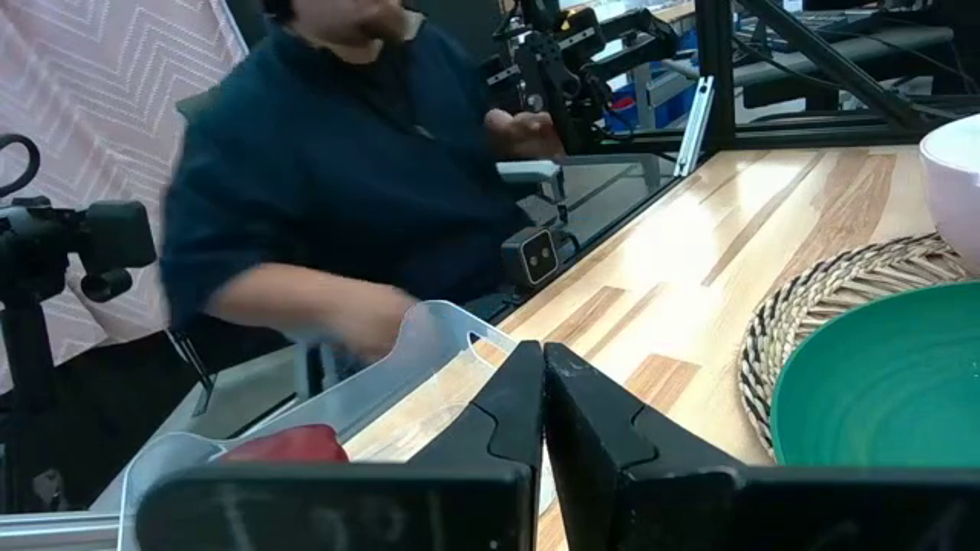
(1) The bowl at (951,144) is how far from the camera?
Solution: 0.348 m.
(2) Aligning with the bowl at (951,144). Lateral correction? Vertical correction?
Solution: It needs 0.311 m right and 0.022 m up.
